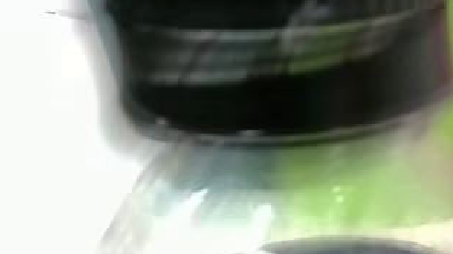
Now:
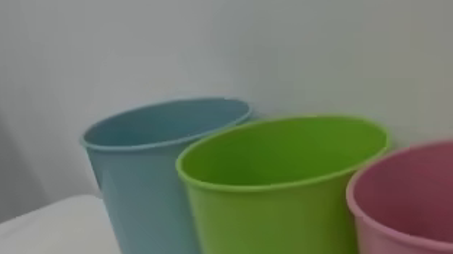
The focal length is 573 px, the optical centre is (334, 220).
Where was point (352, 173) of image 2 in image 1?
out of view
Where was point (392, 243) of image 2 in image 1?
out of view
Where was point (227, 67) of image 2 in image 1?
out of view
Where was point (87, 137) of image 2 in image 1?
out of view
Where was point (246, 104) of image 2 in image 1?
out of view
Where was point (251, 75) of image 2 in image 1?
out of view
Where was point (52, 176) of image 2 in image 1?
out of view
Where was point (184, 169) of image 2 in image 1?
out of view
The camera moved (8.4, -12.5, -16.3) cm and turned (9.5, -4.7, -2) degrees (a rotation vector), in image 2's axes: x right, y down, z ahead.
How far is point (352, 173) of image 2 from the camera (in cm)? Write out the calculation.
Match in image 1: out of view, so can't triangulate
Estimated depth ≈ 37.6 cm
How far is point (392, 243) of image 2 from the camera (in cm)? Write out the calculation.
Match in image 1: out of view, so can't triangulate
Estimated depth ≈ 29.7 cm
